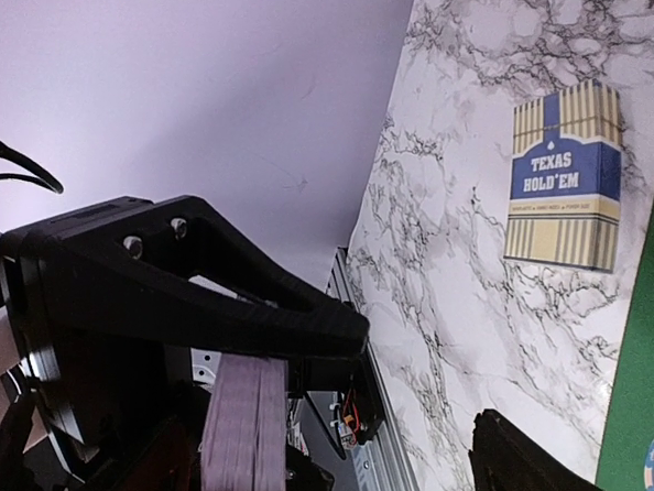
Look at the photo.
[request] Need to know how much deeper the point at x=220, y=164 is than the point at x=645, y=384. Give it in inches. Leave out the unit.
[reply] 16.5
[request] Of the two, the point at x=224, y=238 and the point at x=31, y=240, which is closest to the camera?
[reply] point at x=31, y=240
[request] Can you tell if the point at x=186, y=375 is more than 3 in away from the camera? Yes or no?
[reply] Yes
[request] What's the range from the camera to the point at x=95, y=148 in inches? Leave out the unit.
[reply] 18.9
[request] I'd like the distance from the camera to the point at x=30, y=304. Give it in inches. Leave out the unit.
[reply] 3.1
